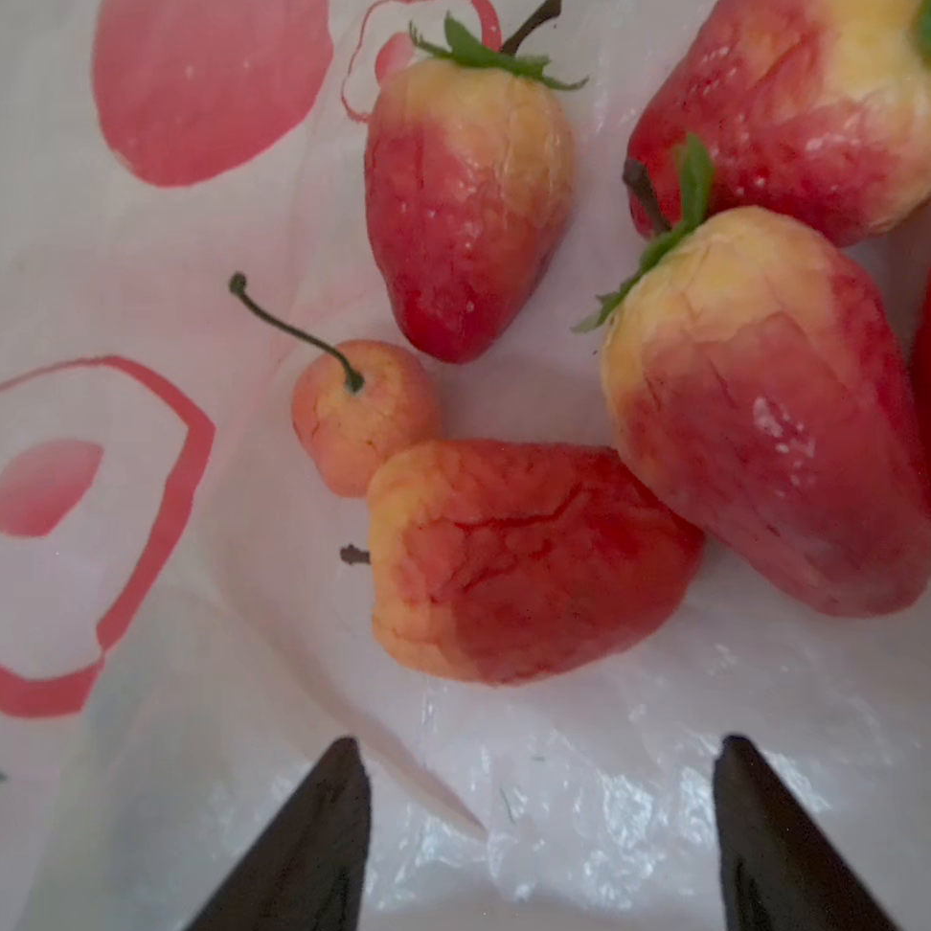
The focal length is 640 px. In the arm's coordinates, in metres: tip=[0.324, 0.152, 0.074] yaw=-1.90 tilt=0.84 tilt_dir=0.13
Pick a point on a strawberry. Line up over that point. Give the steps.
Strawberry: at (466, 215)
Spot straight below the gripper: (657, 704)
Error right in the picture: about -0.027 m
Error up in the picture: about 0.105 m
Picture right, in the arm's axes = (cos(yaw), sin(yaw)) = (cos(-1.90), sin(-1.90)) = (-0.323, -0.946)
Picture up, in the arm's axes = (-sin(yaw), cos(yaw)) = (0.946, -0.323)
Move = error right * picture right + error up * picture up = -0.027 * (-0.323, -0.946) + 0.105 * (0.946, -0.323) = (0.108, -0.008) m
New position = tip + move = (0.324, 0.152) + (0.108, -0.008) = (0.432, 0.144) m
Distance to move = sqrt(0.108^2 + (-0.008)^2) = 0.108 m
Lined up before moving (within 0.02 m)? 0.108 >= 0.02, so no
